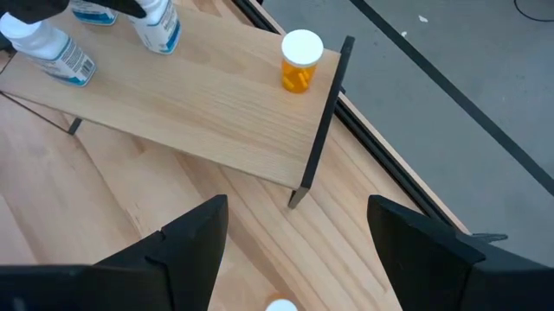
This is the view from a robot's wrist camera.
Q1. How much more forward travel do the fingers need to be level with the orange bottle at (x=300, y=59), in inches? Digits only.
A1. 8.5

